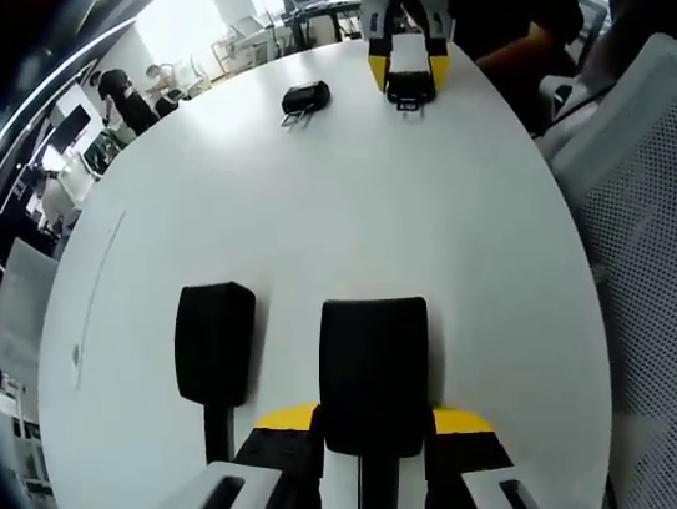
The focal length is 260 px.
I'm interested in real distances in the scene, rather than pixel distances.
Q1. How far is it from the point at column 574, row 318 over to the point at column 326, row 485? Round it. Use a full sentence.
A1. As the crow flies, the point at column 574, row 318 to the point at column 326, row 485 is 7 inches.

Q2. What's the depth to the point at column 418, row 492? Round it. Use a full sentence.
A2. The distance between the camera and the point at column 418, row 492 comes out to 4 inches.

Q3. From the camera's point of view, is the point at column 328, row 66 or the point at column 403, row 130 farther away? Use a full sentence.
A3. Depth comparison of the point at column 403, row 130 and the point at column 328, row 66: the farther is the point at column 328, row 66.

Q4. which one is more distant the point at column 574, row 318 or the point at column 200, row 140
Use a full sentence.
A4. Between the point at column 200, row 140 and the point at column 574, row 318, the one that lies farther from the camera is the point at column 200, row 140.

Q5. Quick one: depth of the point at column 298, row 129? Round it. Use a full sentence.
A5. From the lens, the point at column 298, row 129 is about 10 inches away.

